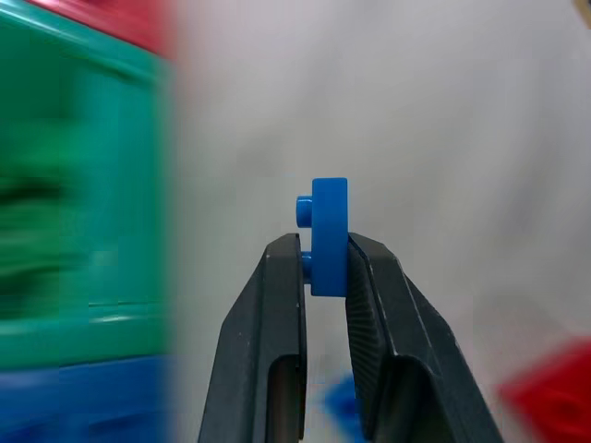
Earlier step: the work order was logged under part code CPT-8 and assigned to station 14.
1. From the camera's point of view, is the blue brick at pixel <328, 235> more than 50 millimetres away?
yes
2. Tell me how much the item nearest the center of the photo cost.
I can't tell what it cost from a photo.
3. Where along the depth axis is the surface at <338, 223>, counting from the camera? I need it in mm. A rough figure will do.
88 millimetres
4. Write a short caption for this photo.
Robot gripper pinching a blue toy brick
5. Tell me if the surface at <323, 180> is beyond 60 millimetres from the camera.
yes
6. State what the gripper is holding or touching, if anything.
The gripper is holding a small blue toy brick between its jaws.
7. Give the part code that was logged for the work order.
CPT-8
